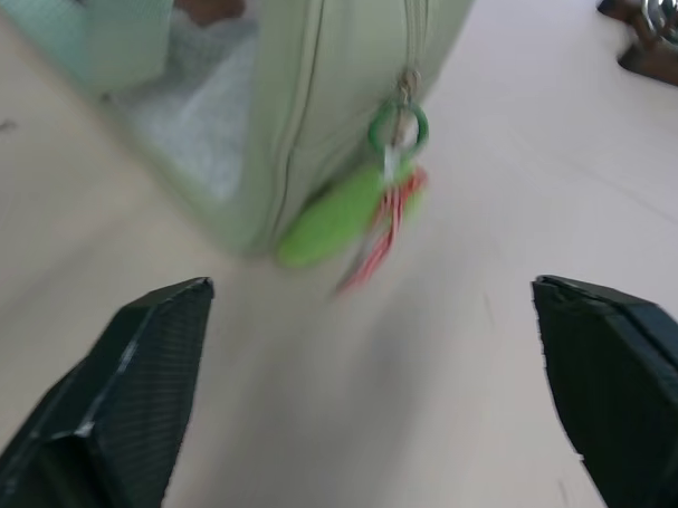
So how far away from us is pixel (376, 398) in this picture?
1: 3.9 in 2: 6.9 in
2
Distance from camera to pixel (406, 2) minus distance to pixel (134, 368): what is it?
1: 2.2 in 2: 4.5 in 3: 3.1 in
3
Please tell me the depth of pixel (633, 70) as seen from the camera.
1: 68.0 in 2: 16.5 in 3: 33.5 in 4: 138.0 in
2
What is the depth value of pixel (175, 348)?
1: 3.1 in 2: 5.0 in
1
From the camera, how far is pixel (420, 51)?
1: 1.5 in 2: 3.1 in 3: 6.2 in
3
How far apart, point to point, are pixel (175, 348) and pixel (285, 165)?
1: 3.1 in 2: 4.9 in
1
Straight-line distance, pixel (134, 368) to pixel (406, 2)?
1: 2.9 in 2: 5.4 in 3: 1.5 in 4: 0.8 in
2
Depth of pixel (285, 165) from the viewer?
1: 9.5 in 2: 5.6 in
2
